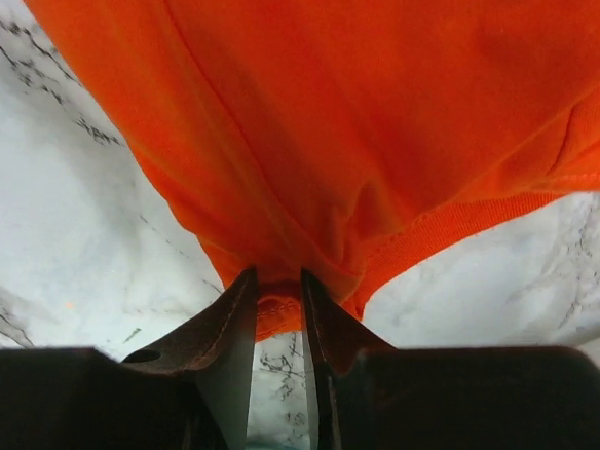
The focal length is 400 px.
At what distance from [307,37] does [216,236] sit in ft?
0.227

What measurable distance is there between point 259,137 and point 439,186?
60 mm

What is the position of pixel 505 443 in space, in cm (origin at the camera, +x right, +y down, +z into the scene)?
(1.5, 1.6, 2.9)

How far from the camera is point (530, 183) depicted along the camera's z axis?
134mm

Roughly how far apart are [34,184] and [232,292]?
0.076 metres

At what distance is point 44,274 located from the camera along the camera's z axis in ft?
0.503

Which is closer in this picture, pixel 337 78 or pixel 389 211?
pixel 337 78

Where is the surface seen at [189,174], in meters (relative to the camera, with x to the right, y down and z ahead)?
(-0.034, -0.016, 0.123)

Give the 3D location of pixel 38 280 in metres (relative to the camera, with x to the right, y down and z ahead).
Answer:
(-0.103, 0.022, 0.155)

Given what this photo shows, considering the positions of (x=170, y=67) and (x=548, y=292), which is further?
(x=548, y=292)

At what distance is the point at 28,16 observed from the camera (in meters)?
0.101

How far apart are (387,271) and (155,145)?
9.5 cm

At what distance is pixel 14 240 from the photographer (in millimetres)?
143

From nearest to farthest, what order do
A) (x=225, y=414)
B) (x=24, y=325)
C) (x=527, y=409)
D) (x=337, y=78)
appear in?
(x=527, y=409)
(x=225, y=414)
(x=337, y=78)
(x=24, y=325)

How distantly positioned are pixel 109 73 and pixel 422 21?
0.083m

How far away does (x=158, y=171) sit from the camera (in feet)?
0.411

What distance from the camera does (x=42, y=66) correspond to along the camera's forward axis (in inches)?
4.26

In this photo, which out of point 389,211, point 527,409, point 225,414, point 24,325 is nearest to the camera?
point 527,409

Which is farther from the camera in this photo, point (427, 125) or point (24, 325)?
point (24, 325)

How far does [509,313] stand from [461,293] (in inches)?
1.12

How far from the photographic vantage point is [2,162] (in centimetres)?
12.5

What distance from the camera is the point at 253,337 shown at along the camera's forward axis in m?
0.144

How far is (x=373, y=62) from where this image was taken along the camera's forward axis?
0.360 feet
